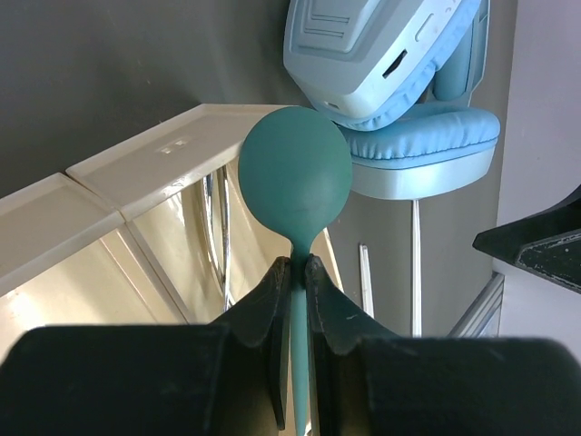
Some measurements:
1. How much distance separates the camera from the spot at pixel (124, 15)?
About 148 millimeters.
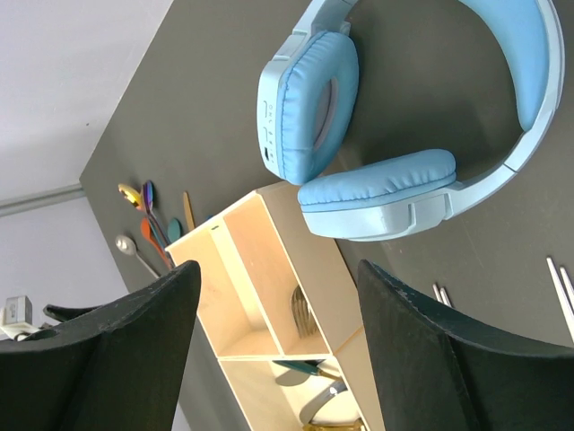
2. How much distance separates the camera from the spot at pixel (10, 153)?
About 619 millimeters.
